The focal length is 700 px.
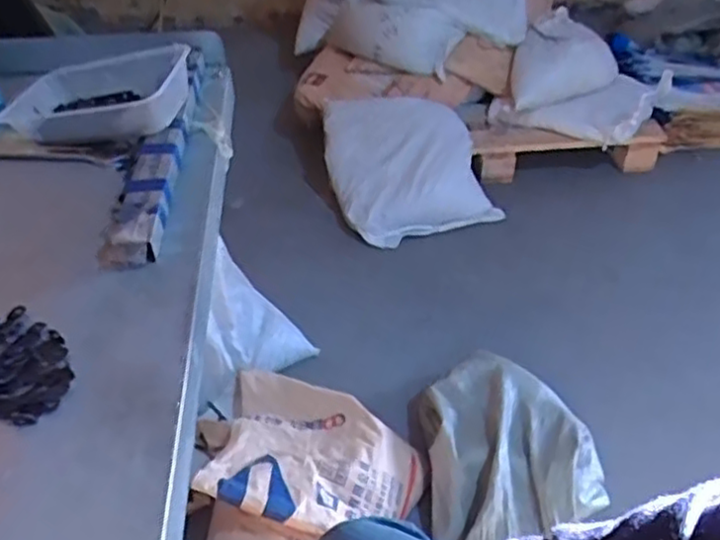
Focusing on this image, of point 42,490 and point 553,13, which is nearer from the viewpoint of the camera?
point 42,490

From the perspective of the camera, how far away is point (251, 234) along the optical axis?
1.801 m

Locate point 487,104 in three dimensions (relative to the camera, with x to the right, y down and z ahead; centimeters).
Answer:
(37.8, -49.2, 206.6)

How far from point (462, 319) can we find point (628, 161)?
2.810ft

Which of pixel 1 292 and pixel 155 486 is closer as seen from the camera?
pixel 155 486

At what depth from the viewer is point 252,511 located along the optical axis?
3.522 feet

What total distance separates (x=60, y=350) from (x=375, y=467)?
0.837m

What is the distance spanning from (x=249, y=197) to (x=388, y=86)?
0.533 m

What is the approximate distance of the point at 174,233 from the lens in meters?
0.551

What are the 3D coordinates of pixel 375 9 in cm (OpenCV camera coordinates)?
(4.5, -75.4, 202.6)

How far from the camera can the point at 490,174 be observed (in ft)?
6.651

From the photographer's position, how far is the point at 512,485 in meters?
1.215

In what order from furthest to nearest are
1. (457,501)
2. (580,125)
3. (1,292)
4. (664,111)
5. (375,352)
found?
(664,111), (580,125), (375,352), (457,501), (1,292)

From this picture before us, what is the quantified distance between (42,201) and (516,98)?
1700 millimetres

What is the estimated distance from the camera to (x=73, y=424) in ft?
1.360

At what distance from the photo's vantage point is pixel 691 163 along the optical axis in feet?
7.317

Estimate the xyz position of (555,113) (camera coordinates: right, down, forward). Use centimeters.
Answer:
(58.3, -46.8, 206.5)

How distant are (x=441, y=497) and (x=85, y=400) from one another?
93.0 centimetres

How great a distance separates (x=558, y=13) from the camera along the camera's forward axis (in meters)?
2.211

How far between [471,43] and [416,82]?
0.630 ft

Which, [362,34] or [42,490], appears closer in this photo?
[42,490]

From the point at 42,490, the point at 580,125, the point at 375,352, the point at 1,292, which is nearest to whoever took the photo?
the point at 42,490

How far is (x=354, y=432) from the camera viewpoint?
129.0 cm
